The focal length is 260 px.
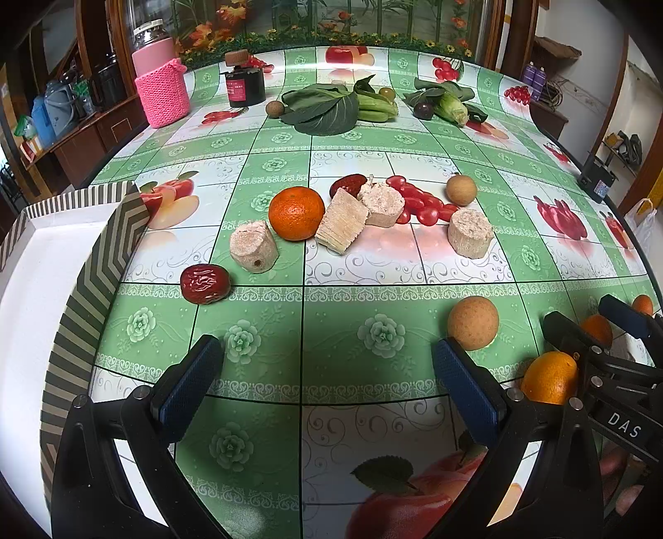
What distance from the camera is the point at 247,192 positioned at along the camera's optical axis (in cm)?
18.1

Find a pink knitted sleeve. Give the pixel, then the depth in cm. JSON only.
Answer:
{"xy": [163, 93], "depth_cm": 25.1}

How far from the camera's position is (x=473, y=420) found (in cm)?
6.6

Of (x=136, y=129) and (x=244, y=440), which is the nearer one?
(x=244, y=440)

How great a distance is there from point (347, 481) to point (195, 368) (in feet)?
0.250

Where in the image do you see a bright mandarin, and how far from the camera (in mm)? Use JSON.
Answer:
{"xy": [296, 212], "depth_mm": 135}

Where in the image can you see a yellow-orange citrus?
(549, 377)

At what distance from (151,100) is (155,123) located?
0.143 feet

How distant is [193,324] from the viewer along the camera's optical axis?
0.395ft

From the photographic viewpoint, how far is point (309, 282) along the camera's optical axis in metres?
0.136

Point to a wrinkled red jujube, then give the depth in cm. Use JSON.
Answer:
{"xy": [205, 283], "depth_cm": 11.8}

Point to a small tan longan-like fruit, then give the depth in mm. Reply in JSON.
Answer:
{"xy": [461, 190], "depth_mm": 160}

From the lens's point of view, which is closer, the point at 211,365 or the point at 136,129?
the point at 211,365

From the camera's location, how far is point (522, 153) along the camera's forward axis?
0.259m

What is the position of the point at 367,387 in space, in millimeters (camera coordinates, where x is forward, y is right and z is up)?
(104, 17, -52)

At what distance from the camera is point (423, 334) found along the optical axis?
11.9 centimetres

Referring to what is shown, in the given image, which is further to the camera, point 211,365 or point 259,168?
point 259,168

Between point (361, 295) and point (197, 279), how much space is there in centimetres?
8.5

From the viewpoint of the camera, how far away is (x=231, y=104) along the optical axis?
1.004ft

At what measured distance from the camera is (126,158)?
245mm

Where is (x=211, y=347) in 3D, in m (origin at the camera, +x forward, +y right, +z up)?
(0.100, -0.051, -0.033)

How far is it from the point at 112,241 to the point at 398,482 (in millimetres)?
205

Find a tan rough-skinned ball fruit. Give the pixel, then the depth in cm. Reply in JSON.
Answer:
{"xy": [473, 322], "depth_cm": 9.9}
